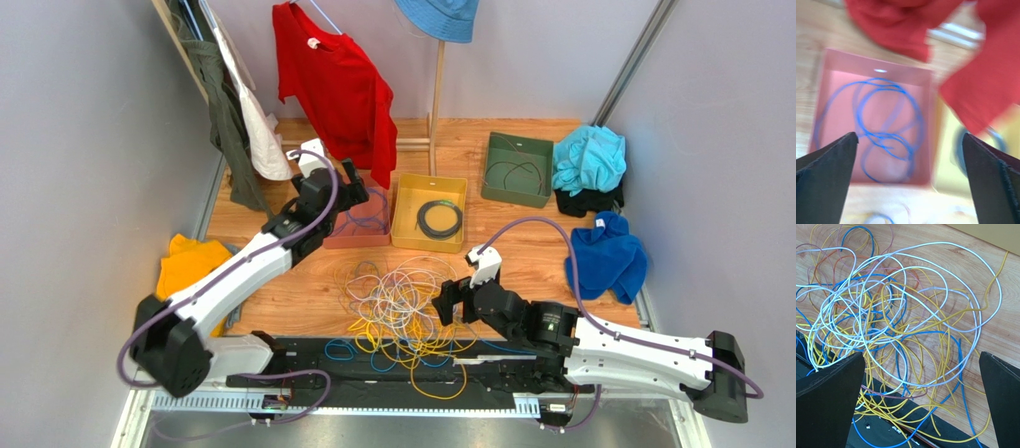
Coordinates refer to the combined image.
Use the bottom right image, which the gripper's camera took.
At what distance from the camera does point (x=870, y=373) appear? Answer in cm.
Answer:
roughly 25.1 cm
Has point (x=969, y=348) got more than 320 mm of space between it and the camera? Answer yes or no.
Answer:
no
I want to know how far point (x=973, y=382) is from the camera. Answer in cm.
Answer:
roughly 23.3 cm
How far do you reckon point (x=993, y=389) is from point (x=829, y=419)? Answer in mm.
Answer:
roughly 91 mm
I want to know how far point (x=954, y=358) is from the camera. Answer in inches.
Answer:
roughly 9.6 in
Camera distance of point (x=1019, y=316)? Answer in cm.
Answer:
roughly 22.5 cm
